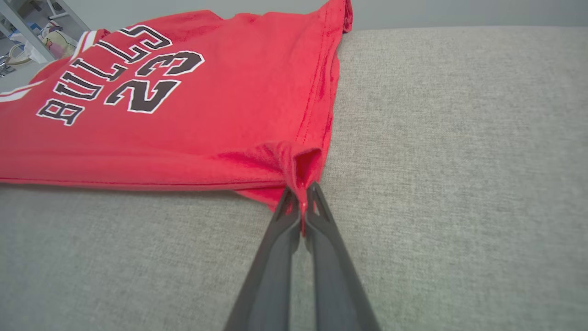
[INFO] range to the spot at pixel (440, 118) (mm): 141
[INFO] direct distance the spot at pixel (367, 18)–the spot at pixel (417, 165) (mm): 358
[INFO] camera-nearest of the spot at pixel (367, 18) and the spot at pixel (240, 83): spot at pixel (240, 83)
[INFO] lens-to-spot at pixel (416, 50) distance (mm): 183
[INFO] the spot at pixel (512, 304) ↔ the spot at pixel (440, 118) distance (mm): 102
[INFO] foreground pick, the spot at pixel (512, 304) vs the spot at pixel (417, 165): spot at pixel (512, 304)
